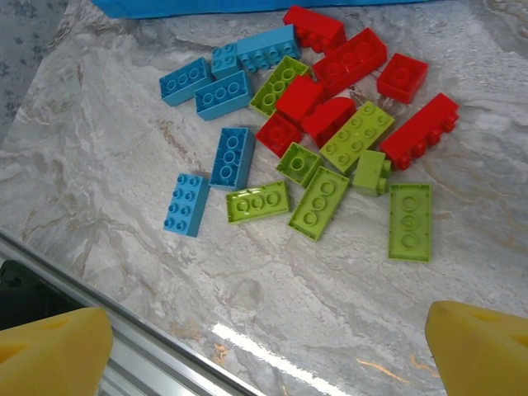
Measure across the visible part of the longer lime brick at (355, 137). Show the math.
True size: about 6.4 cm
Endpoints: (332, 163), (382, 110)
Size in pixels = sqrt((382 - 332)^2 + (163 - 110)^2) = 73 px
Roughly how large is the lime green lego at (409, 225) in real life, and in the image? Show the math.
True size: about 6.3 cm
Endpoints: (409, 260), (410, 184)
Size in pixels = sqrt((410 - 409)^2 + (260 - 184)^2) = 76 px
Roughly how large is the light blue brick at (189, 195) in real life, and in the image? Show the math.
True size: about 6.3 cm
Endpoints: (179, 233), (195, 175)
Size in pixels = sqrt((195 - 179)^2 + (233 - 175)^2) = 60 px
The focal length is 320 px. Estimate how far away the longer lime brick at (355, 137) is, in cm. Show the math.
Depth = focal length * true size / size in pixels = 320 * 6.4 / 73 = 28.1 cm
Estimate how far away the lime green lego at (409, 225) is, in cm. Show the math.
Depth = focal length * true size / size in pixels = 320 * 6.3 / 76 = 26.5 cm
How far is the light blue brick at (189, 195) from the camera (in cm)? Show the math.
Depth = focal length * true size / size in pixels = 320 * 6.3 / 60 = 33.6 cm
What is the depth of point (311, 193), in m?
0.301
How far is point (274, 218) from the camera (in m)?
0.318
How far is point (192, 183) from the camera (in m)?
0.341
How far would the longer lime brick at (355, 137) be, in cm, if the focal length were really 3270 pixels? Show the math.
Depth = focal length * true size / size in pixels = 3270 * 6.4 / 73 = 286.7 cm
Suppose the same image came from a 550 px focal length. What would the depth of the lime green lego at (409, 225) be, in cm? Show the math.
Depth = focal length * true size / size in pixels = 550 * 6.3 / 76 = 45.6 cm
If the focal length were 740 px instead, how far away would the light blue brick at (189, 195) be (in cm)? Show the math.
Depth = focal length * true size / size in pixels = 740 * 6.3 / 60 = 77.7 cm
